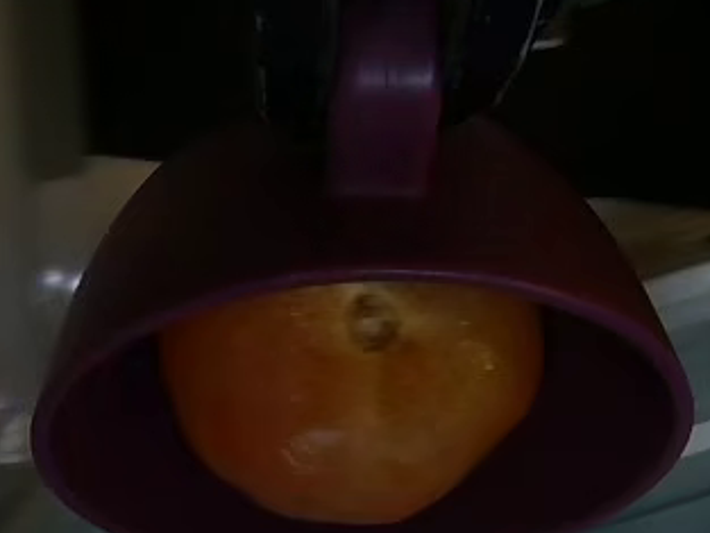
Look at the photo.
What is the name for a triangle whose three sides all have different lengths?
It is called a scalene triangle.
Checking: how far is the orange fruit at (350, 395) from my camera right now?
Approximately 11.0 cm
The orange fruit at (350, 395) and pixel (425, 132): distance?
Approximately 4.0 cm
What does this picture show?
A dim close-up shows a dark purple cup with a handle, tilted so that a round, shiny orange-red object, like a fruit or tomato, can be seen inside it.
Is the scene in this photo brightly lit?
No, it's quite dark.
